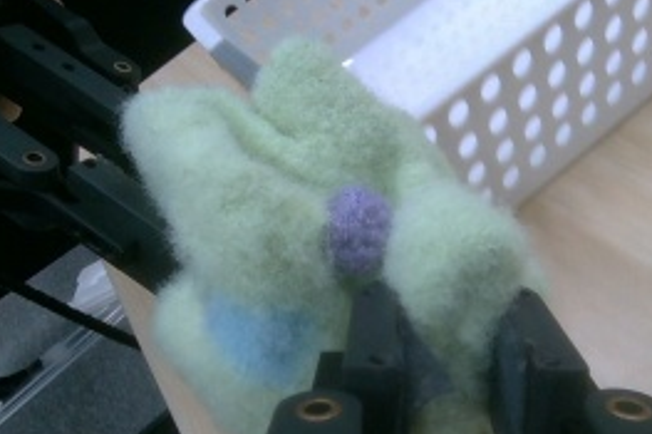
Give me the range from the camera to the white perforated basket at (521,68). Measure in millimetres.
189 mm
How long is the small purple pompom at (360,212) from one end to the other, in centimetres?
1.5 cm
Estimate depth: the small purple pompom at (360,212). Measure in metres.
0.090 m
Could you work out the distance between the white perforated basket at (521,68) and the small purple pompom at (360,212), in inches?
5.1 in
